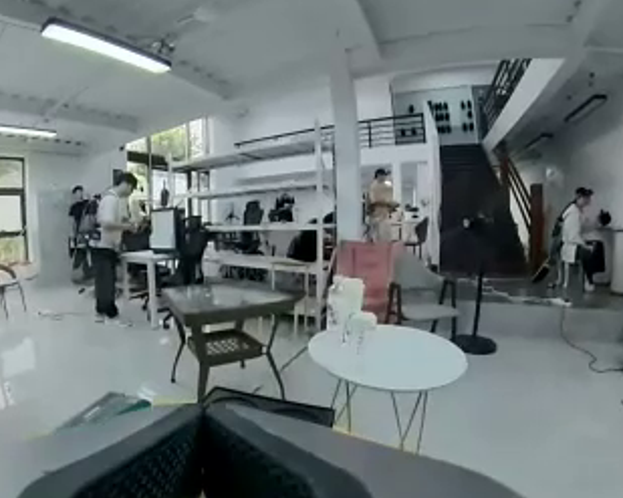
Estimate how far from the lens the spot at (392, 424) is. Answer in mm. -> 1691 millimetres
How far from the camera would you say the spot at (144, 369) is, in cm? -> 205.5 centimetres
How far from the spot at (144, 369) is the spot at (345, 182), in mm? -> 2670 millimetres
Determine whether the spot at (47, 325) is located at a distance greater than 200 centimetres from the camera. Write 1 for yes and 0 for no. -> 1
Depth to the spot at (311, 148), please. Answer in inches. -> 127.7 inches
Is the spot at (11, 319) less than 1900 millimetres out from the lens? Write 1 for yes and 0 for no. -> 0
